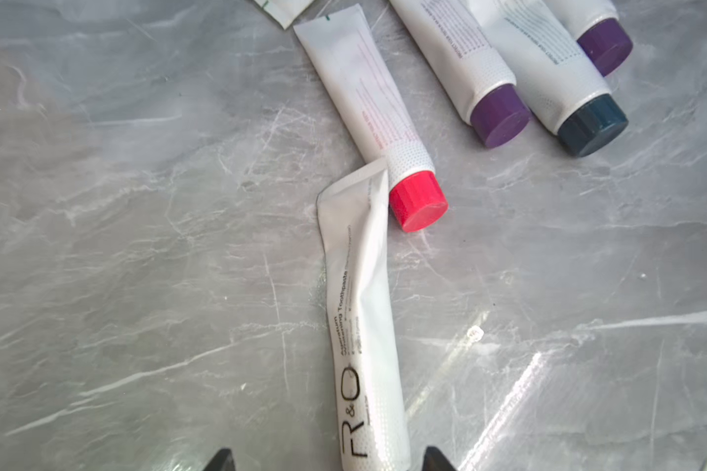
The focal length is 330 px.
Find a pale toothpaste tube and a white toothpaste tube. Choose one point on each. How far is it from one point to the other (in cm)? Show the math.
Pale toothpaste tube: pixel (335, 37), depth ~ 22.7 cm
White toothpaste tube: pixel (470, 68), depth ~ 19.9 cm
Gap across the image ~ 8.8 cm
Depth gap = 22.7 - 19.9 = 2.8 cm
Straight-line distance = sqrt(gap across the image**2 + depth gap**2) = sqrt(8.8**2 + 2.8**2) = 9.2 cm
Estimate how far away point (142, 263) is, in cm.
19.5
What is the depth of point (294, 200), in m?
0.204
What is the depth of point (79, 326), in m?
0.187
